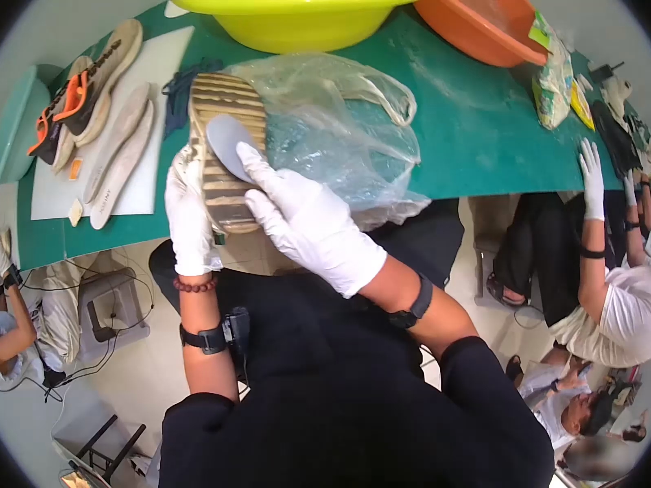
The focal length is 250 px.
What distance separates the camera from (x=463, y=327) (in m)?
0.287

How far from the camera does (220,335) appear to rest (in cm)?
30.7

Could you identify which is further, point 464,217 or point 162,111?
point 464,217

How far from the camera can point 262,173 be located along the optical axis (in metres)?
0.225

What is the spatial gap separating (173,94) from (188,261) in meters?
0.273

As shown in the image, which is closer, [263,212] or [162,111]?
[263,212]

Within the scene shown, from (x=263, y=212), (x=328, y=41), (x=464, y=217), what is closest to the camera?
(x=263, y=212)

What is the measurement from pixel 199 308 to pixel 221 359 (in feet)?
0.284

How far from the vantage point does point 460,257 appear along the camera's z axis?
3.795 ft

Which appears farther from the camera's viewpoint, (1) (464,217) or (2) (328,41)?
(1) (464,217)

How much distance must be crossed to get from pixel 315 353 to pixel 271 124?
380 mm

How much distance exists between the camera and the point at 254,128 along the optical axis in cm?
27.7

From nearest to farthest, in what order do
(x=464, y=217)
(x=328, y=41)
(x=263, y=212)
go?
(x=263, y=212)
(x=328, y=41)
(x=464, y=217)

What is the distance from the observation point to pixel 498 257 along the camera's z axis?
2.812ft

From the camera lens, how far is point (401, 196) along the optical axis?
332 millimetres

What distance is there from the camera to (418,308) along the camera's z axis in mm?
264

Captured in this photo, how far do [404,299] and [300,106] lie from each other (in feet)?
0.936

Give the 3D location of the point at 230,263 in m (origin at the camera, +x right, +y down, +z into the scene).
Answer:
(-0.408, 0.084, 1.016)

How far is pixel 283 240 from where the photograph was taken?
23.1 centimetres

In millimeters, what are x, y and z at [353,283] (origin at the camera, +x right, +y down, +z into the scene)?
(27, 38, 239)

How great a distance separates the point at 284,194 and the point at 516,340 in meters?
1.613

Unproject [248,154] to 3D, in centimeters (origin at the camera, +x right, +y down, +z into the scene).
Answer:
(-7.4, -8.6, 22.2)

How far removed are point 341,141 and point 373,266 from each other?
179mm
